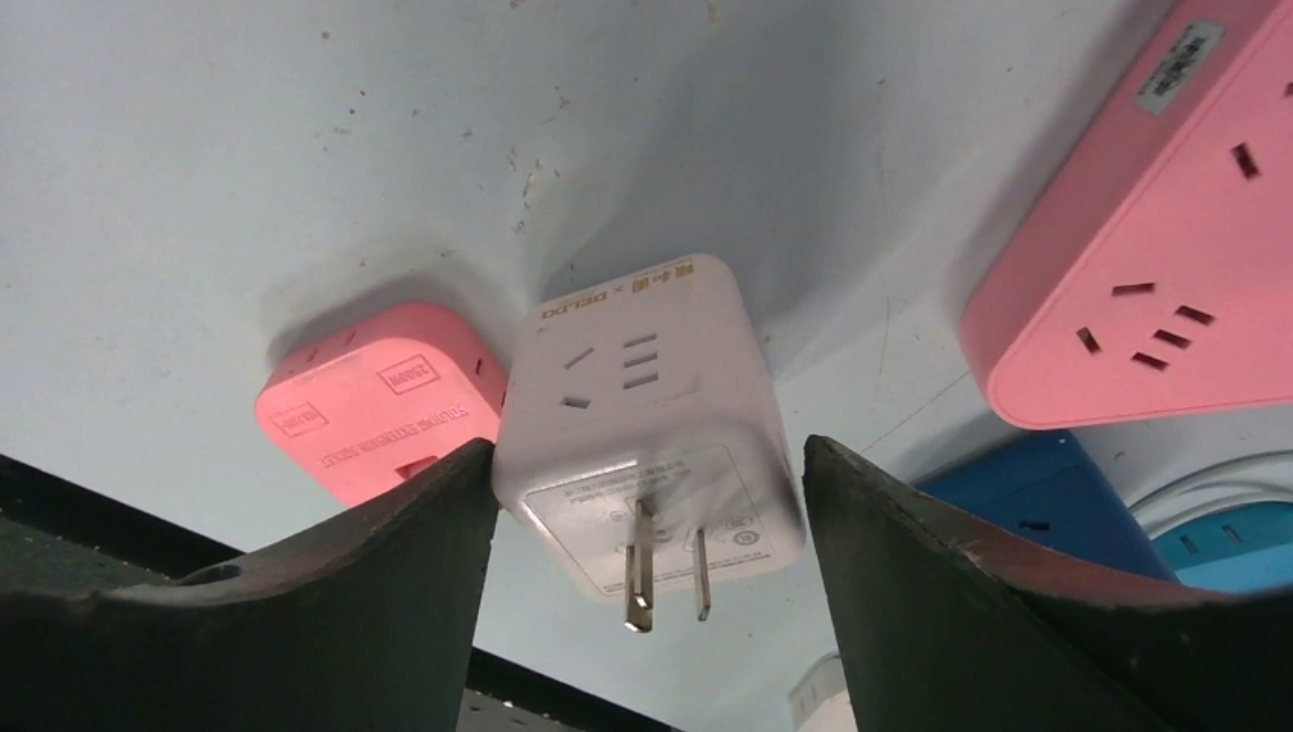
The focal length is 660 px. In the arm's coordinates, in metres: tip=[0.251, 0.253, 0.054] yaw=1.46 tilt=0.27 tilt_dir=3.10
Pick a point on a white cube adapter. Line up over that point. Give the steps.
White cube adapter: pixel (644, 479)
Where the gripper would land: (649, 444)
Error right in the picture: about -0.001 m
Error up in the picture: about 0.010 m, after correcting for the viewing angle (in raw pixels, the point is below the landing spot)
Picture right, in the arm's axes = (cos(yaw), sin(yaw)) = (cos(1.46), sin(1.46)) = (0.111, 0.994)
Picture up, in the arm's axes = (-sin(yaw), cos(yaw)) = (-0.994, 0.111)
Move = error right * picture right + error up * picture up = -0.001 * (0.111, 0.994) + 0.010 * (-0.994, 0.111) = (-0.010, 0.000) m
Target = tip + move = (0.251, 0.253) + (-0.010, 0.000) = (0.241, 0.253) m
Length of the move = sqrt((-0.010)^2 + 0.000^2) = 0.010 m
Already lined up (within 0.02 m)? 0.010 < 0.02, so yes
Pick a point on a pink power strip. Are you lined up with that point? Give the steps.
Pink power strip: pixel (1129, 319)
Where the gripper would land: (649, 444)
Error right in the picture: about 0.101 m
Error up in the picture: about 0.029 m
Picture right, in the arm's axes = (cos(yaw), sin(yaw)) = (cos(1.46), sin(1.46)) = (0.111, 0.994)
Picture up, in the arm's axes = (-sin(yaw), cos(yaw)) = (-0.994, 0.111)
Move = error right * picture right + error up * picture up = 0.101 * (0.111, 0.994) + 0.029 * (-0.994, 0.111) = (-0.018, 0.104) m
Target = tip + move = (0.251, 0.253) + (-0.018, 0.104) = (0.233, 0.357) m
Length of the move = sqrt((-0.018)^2 + 0.104^2) = 0.106 m
Lined up (within 0.02 m)? 0.106 >= 0.02, so no
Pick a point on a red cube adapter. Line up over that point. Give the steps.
Red cube adapter: pixel (383, 395)
Where the gripper would land: (649, 444)
Error right in the picture: about -0.072 m
Error up in the picture: about -0.005 m, after correcting for the viewing angle (in raw pixels, the point is above the landing spot)
Picture right, in the arm's axes = (cos(yaw), sin(yaw)) = (cos(1.46), sin(1.46)) = (0.111, 0.994)
Picture up, in the arm's axes = (-sin(yaw), cos(yaw)) = (-0.994, 0.111)
Move = error right * picture right + error up * picture up = -0.072 * (0.111, 0.994) + (-0.005) * (-0.994, 0.111) = (-0.003, -0.072) m
Target = tip + move = (0.251, 0.253) + (-0.003, -0.072) = (0.248, 0.181) m
Length of the move = sqrt((-0.003)^2 + (-0.072)^2) = 0.072 m
Already lined up (within 0.02 m)? 0.072 >= 0.02, so no
